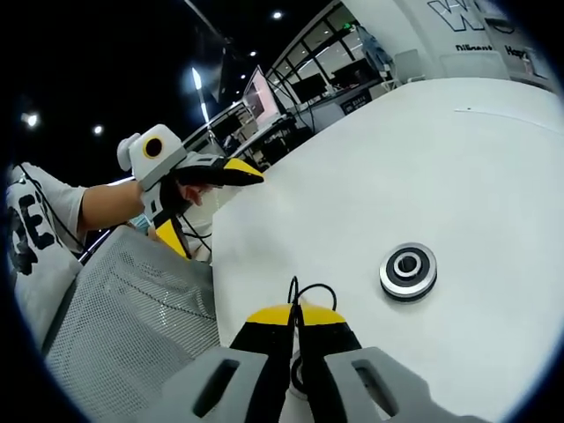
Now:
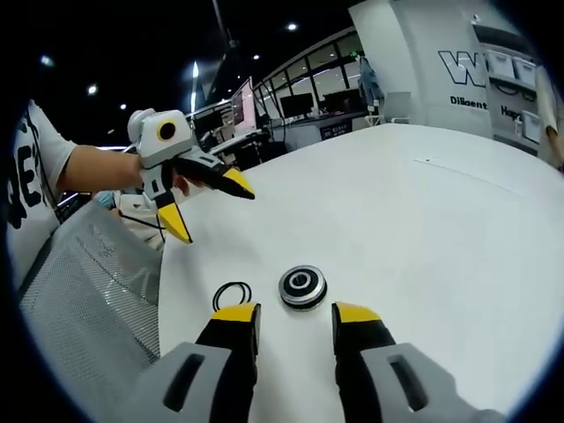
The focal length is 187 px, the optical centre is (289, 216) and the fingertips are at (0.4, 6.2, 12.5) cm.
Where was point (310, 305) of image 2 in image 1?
[421, 295]
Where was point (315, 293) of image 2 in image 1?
[429, 280]
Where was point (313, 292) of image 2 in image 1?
[426, 278]
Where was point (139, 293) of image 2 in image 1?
[197, 312]
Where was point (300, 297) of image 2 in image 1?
[409, 287]
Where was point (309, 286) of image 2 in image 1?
[421, 271]
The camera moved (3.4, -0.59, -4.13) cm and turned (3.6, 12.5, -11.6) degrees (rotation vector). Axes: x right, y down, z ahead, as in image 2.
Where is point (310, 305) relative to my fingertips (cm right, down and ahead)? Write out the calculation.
In image 1: (421, 295)
Lens distortion: too large to triangulate
Estimated depth ≈ 14.4 cm
Right of the camera ≈ 1.7 cm
Down from the camera ≈ 7.5 cm
Offset = (right, down, depth) − fingertips = (1.7, 7.5, 14.4) − (0.4, 6.2, 12.5) = (1.3, 1.3, 1.9) cm
If I closed now, would that point be between the fingertips? no
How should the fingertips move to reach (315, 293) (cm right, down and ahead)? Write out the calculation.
In image 1: (429, 280)
Lens distortion: too large to triangulate
Estimated depth ≈ 14.3 cm
Right of the camera ≈ 2.1 cm
Down from the camera ≈ 6.4 cm
Offset = (right, down, depth) − fingertips = (2.1, 6.4, 14.3) − (0.4, 6.2, 12.5) = (1.7, 0.2, 1.8) cm
If I closed now, would that point be between the fingertips? no
